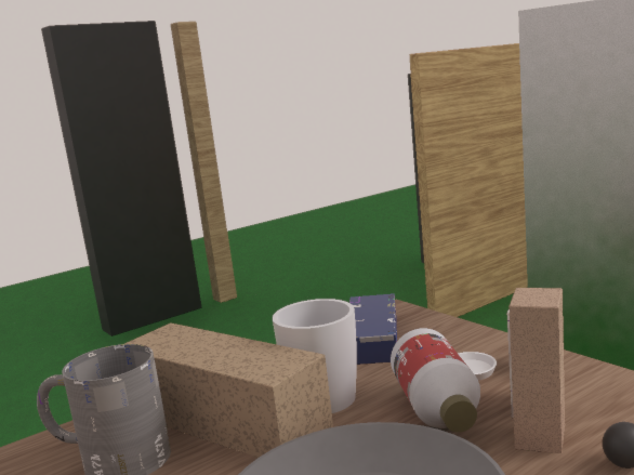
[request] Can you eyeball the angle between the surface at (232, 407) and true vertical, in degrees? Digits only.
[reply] 0
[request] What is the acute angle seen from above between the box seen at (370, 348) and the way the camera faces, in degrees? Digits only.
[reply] 7
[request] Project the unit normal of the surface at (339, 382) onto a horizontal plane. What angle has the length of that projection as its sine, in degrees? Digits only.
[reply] 84
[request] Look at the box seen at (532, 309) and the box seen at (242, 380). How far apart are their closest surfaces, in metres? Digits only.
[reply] 0.17
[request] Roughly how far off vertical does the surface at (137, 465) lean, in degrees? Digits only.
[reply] 0
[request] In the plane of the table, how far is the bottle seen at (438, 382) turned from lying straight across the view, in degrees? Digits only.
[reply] 83
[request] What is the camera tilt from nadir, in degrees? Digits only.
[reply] 76
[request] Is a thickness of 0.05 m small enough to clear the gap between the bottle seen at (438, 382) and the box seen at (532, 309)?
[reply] nope
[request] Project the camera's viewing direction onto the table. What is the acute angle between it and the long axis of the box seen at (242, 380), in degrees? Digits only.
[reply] 50
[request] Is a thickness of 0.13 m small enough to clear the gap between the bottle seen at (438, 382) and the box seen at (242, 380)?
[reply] nope
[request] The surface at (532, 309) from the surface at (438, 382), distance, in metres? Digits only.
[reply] 0.12
